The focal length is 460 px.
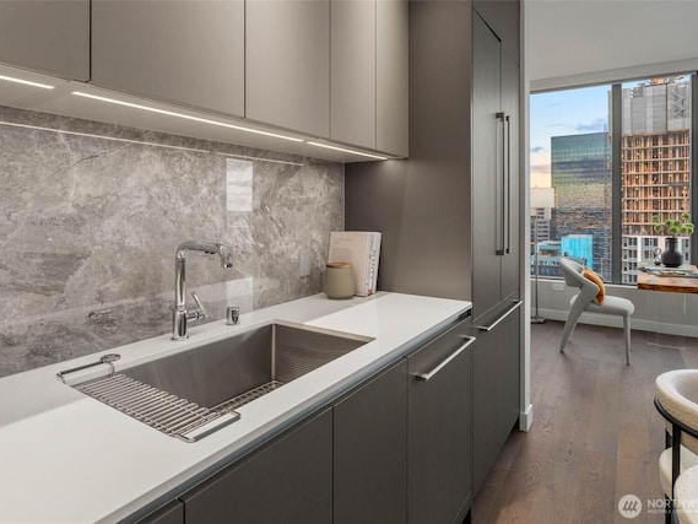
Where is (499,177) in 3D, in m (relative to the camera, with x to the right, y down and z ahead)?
(0.75, -0.42, 2.32)

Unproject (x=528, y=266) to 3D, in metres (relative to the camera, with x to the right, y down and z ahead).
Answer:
(1.06, 0.03, 2.76)

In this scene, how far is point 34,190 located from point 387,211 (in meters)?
1.39

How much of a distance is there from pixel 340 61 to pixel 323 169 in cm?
60

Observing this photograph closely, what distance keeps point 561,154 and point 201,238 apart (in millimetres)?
5386

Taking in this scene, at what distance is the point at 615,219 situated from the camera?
17.9 ft

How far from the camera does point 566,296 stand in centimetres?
563

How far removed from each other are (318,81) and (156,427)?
44.1 inches

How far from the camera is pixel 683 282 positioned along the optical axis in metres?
3.45

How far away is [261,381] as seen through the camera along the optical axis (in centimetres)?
154

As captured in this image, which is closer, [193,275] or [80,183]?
[80,183]

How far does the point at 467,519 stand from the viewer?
1.92 m

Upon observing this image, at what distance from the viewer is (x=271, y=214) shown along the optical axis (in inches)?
72.1

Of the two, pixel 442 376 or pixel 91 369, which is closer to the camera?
pixel 91 369

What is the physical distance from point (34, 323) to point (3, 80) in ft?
1.84

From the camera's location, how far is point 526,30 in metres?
2.70

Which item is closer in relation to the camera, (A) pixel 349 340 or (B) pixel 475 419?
(A) pixel 349 340

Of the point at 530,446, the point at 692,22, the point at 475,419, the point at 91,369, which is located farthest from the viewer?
the point at 692,22

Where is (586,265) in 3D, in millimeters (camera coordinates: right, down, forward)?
(2890, 44, 5697)

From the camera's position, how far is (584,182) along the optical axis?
561cm

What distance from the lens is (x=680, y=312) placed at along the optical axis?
505cm

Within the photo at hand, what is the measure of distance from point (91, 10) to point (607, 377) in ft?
13.4

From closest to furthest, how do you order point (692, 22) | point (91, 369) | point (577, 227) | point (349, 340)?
point (91, 369) < point (349, 340) < point (692, 22) < point (577, 227)
